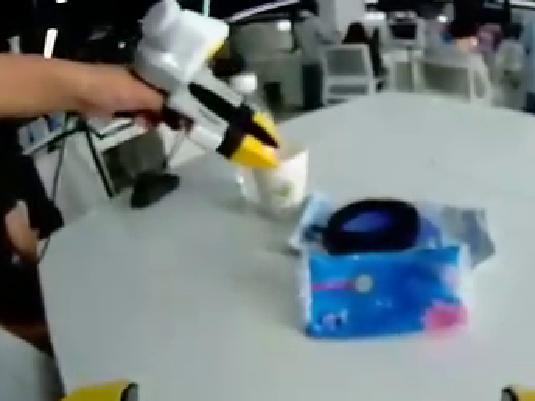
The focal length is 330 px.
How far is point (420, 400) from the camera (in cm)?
20.1
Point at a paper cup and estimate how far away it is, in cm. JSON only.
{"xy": [279, 184], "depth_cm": 37.5}
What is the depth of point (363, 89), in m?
2.566
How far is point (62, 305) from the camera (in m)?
0.318
